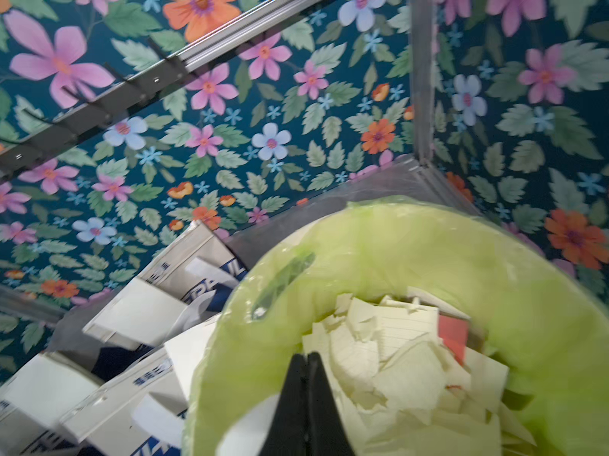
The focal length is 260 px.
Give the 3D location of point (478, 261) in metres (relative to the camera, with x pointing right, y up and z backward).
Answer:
(0.134, -0.024, -0.202)

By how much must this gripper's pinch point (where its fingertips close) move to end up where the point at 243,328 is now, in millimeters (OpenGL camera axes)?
(-52, -33, -127)

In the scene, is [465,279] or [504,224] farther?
[504,224]

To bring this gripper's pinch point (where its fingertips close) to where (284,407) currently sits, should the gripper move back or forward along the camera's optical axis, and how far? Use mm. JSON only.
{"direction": "back", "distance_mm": 26}

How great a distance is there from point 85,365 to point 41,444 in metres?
0.109

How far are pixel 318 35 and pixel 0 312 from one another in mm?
1040

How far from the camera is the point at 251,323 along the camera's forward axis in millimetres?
230

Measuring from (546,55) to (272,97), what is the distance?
1.355ft

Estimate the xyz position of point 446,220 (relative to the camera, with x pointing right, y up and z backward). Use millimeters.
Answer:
(106, 5, -195)

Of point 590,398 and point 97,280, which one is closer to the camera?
point 590,398

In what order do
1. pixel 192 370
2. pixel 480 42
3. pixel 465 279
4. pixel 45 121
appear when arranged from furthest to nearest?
pixel 45 121 → pixel 480 42 → pixel 192 370 → pixel 465 279

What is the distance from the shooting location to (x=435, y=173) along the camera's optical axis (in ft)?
2.035

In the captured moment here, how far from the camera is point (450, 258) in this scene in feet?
0.732

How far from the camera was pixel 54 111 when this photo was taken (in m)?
0.441

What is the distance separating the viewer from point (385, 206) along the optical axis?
0.227 m

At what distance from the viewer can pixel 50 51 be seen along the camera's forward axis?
1.274 ft

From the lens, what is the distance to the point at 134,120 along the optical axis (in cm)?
49.0

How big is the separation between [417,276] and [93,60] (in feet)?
1.877

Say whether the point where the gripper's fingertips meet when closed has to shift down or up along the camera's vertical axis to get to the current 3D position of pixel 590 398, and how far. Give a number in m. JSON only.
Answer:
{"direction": "down", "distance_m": 0.052}

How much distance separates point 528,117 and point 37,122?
2.666 feet

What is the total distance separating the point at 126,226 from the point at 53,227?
0.157 m

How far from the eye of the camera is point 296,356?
0.092m

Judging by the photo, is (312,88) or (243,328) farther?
(312,88)

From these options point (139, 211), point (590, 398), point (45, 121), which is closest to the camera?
point (590, 398)

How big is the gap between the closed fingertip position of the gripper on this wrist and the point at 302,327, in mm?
218

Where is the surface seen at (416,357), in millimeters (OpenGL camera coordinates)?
(114, -123, -268)

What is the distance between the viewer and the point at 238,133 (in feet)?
1.787
